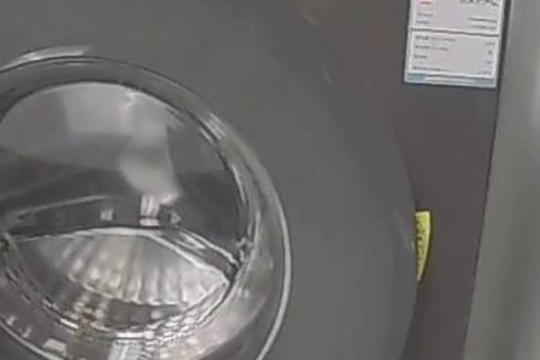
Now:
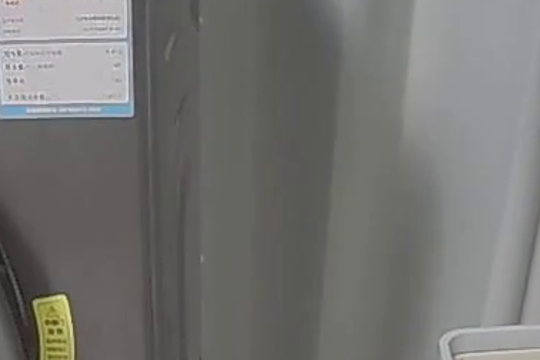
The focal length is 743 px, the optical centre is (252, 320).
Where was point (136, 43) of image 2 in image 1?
[504, 39]
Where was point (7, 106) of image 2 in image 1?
[412, 74]
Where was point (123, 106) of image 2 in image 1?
[489, 80]
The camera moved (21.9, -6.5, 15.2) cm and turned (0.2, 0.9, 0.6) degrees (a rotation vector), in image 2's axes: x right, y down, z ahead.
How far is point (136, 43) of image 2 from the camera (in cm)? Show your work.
Match in image 1: (504, 39)
Lens distortion: too large to triangulate
Depth: about 33.2 cm
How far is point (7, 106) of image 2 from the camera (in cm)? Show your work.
Match in image 1: (412, 74)
Lens distortion: too large to triangulate
Depth: about 34.2 cm
